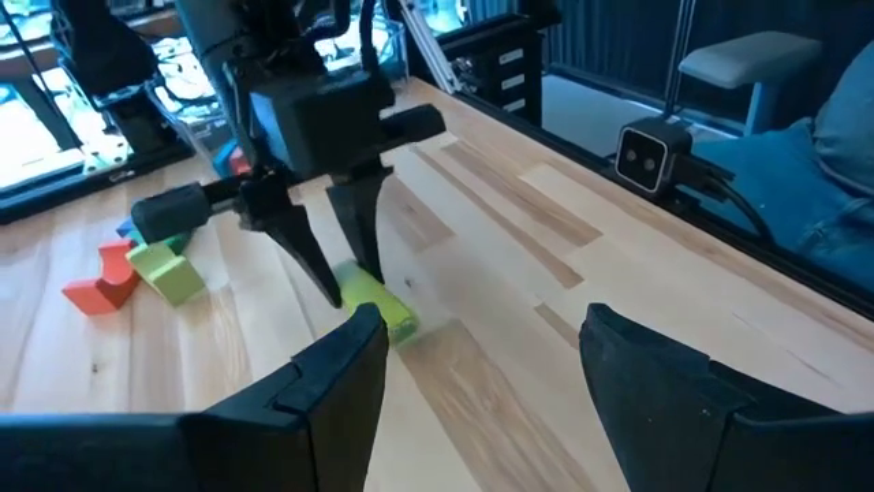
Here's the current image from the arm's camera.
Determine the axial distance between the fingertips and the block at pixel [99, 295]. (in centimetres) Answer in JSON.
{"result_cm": 21.7}
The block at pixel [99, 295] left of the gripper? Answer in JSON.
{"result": true}
